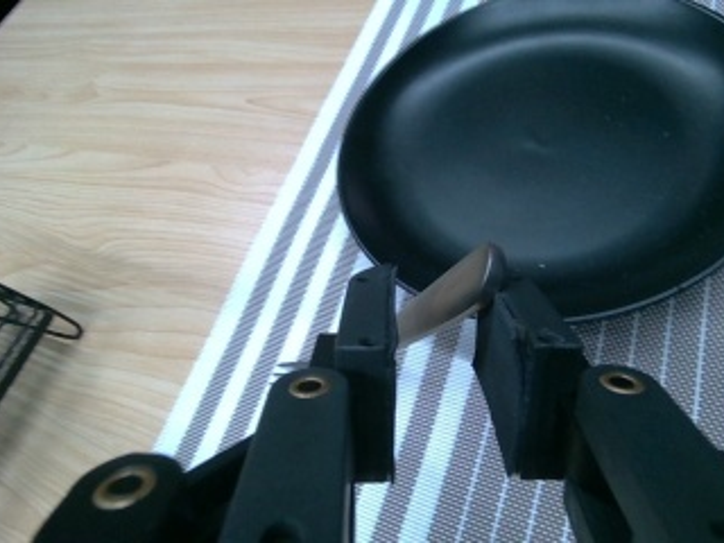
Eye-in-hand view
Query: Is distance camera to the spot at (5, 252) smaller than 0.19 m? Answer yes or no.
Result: no
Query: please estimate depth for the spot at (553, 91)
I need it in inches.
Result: 10.6
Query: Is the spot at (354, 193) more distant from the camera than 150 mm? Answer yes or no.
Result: yes
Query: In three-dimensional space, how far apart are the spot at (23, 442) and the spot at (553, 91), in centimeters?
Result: 36.1
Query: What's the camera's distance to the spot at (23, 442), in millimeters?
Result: 293
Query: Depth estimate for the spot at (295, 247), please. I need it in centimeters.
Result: 29.0
